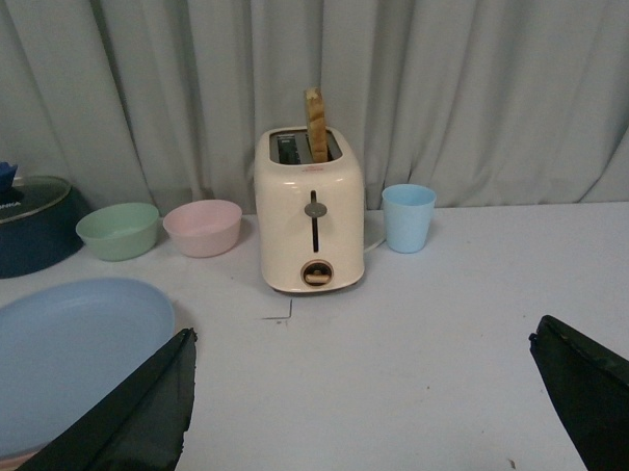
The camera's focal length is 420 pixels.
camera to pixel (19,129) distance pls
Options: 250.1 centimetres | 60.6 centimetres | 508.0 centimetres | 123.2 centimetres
60.6 centimetres
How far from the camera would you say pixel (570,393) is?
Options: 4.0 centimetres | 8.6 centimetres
8.6 centimetres
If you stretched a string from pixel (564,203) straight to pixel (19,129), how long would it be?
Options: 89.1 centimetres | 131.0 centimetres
89.1 centimetres
